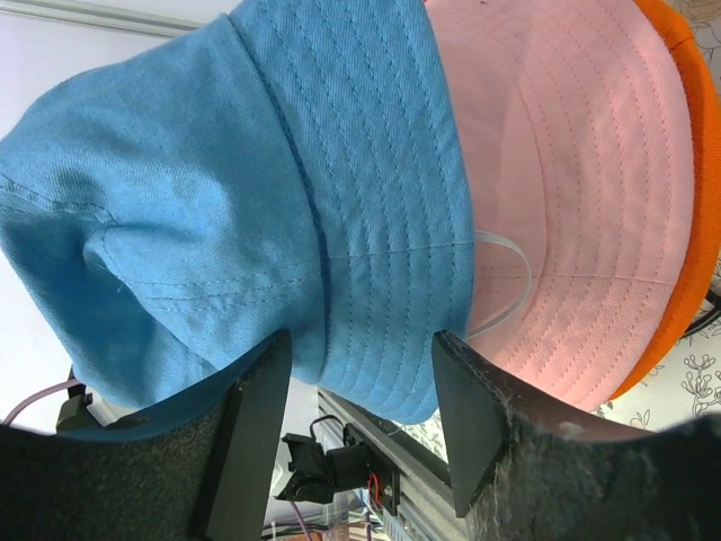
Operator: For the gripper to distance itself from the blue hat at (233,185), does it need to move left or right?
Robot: Right.
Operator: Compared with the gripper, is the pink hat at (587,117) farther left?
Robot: No.
